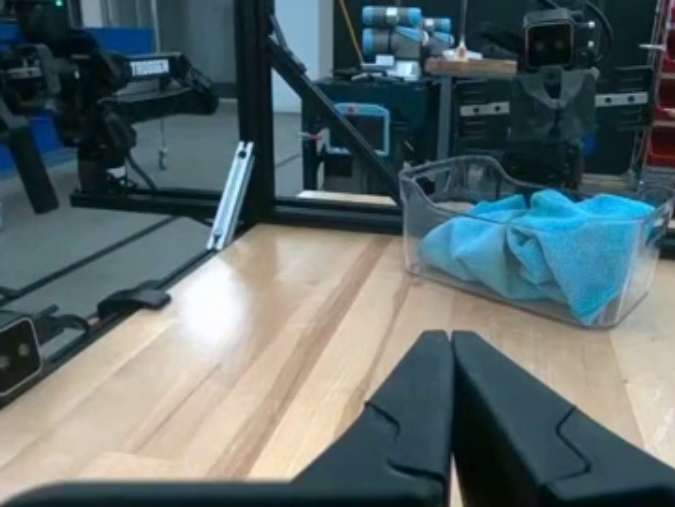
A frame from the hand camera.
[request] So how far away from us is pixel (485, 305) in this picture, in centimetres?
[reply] 56.2 cm
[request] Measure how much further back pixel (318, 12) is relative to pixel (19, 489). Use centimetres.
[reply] 385.8 cm
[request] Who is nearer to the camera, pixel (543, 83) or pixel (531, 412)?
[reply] Pixel (531, 412)
